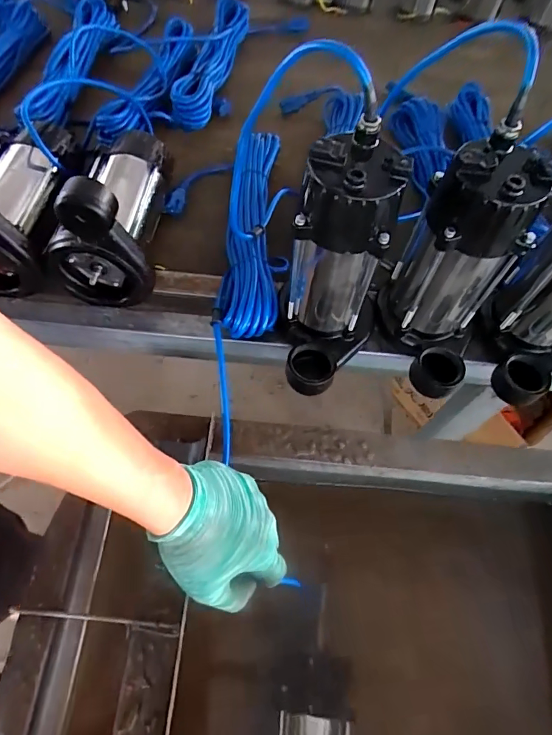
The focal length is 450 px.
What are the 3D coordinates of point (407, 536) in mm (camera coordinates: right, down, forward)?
(191, 246, 653)

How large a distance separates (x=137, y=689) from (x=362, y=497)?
0.399m

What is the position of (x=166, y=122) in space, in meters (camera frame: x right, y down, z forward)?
(-0.183, -0.411, 0.752)

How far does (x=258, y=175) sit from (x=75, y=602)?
570mm

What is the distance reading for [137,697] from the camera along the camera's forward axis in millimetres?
387

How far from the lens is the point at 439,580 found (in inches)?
24.13

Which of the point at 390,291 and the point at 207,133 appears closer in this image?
the point at 390,291

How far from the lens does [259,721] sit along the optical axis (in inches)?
19.29

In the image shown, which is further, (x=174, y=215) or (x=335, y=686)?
(x=174, y=215)

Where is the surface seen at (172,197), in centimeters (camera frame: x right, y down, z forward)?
(-15.2, -24.9, 65.7)

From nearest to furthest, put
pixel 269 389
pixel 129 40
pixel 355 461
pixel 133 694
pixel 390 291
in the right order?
1. pixel 133 694
2. pixel 355 461
3. pixel 390 291
4. pixel 129 40
5. pixel 269 389

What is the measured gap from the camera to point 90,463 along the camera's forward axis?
11.80 inches

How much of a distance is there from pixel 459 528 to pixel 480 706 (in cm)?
20.7

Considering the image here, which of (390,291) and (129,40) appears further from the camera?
(129,40)

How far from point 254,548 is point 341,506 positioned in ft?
1.079

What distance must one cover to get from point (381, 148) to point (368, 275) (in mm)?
113

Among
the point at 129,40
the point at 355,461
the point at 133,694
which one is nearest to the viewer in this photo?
the point at 133,694

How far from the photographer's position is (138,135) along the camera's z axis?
60.3 centimetres

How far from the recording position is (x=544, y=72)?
1.040 meters

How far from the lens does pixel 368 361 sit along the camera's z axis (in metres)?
0.575

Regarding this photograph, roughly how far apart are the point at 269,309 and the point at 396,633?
0.444 meters

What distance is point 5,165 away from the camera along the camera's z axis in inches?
23.26

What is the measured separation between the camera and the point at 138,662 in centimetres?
40.0
